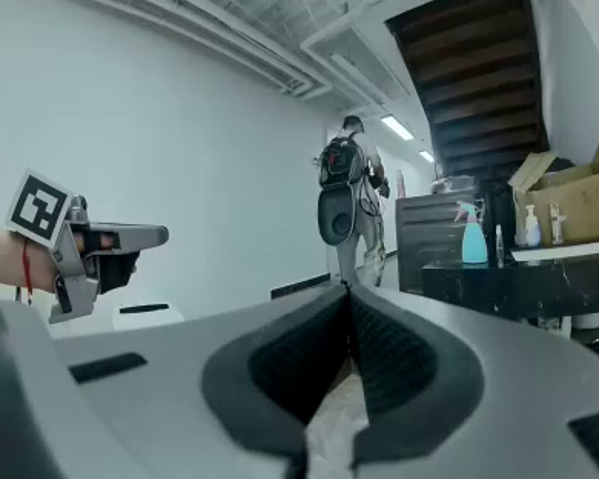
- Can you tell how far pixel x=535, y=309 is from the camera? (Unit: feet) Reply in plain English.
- Roughly 1.4ft from the viewpoint.
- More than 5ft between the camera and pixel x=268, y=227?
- yep
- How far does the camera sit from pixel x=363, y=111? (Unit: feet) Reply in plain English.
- Estimated at 9.3ft.
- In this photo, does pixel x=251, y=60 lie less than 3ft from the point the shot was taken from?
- nope
